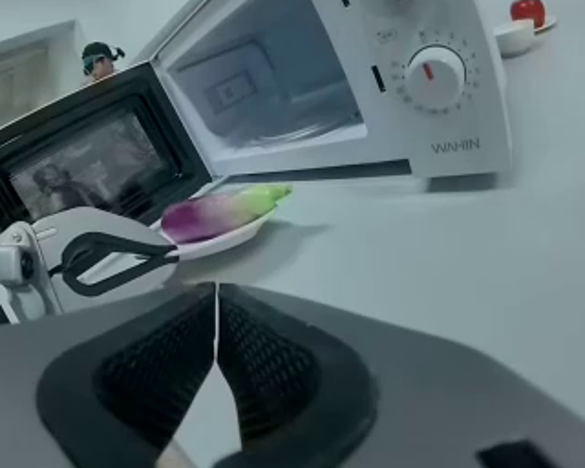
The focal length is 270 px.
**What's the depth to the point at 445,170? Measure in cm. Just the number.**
21.9

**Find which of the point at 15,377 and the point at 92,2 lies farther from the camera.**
point at 92,2

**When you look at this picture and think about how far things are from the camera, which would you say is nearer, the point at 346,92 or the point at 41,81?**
point at 346,92

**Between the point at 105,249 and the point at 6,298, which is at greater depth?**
point at 105,249

